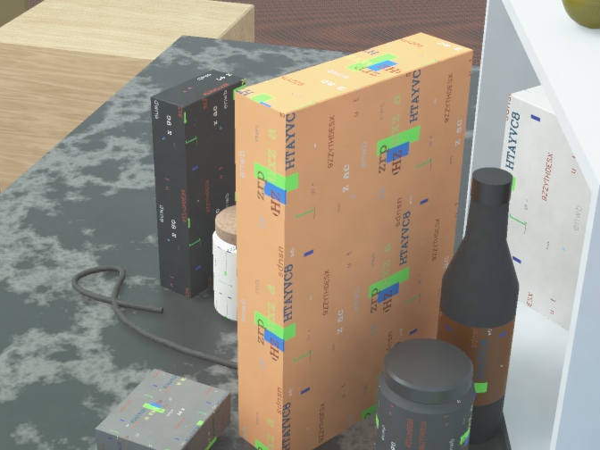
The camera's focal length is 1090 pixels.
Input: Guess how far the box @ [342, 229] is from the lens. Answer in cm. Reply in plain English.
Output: The depth of the box @ [342, 229] is 80.7 cm.
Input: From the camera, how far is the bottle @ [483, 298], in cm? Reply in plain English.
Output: The bottle @ [483, 298] lies at roughly 83.1 cm from the camera.
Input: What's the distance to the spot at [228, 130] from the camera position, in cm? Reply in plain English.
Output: Along the camera's viewing axis, the spot at [228, 130] is 104.8 cm out.
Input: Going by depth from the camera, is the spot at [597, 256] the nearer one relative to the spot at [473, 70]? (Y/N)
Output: Y.
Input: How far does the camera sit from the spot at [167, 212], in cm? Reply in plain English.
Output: The spot at [167, 212] appears at a camera distance of 105.3 cm.
